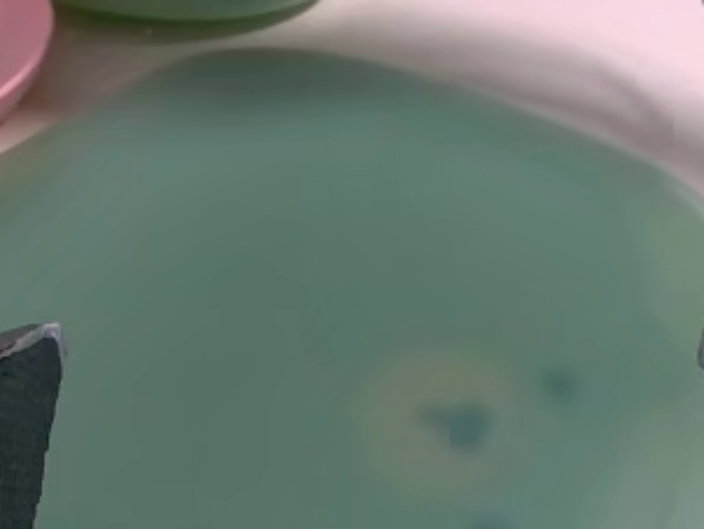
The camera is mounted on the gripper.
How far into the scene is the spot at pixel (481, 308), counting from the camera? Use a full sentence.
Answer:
The distance between the lens and the spot at pixel (481, 308) is 0.255 meters.
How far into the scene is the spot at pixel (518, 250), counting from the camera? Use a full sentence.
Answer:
The distance between the lens and the spot at pixel (518, 250) is 0.279 meters.
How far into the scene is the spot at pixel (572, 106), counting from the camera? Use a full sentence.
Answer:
The distance between the lens and the spot at pixel (572, 106) is 0.367 meters.
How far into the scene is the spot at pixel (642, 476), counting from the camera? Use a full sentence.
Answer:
The distance between the lens and the spot at pixel (642, 476) is 0.216 meters.
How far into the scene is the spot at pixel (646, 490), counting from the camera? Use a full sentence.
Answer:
The distance between the lens and the spot at pixel (646, 490) is 0.213 meters.
